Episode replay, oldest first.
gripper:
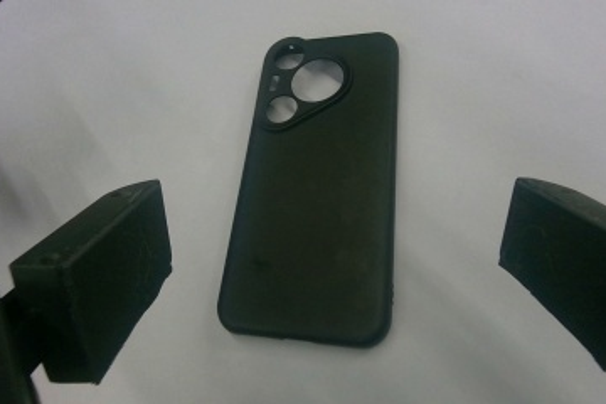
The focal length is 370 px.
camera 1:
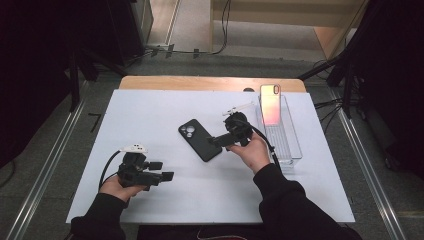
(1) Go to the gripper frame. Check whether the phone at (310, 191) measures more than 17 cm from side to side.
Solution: no
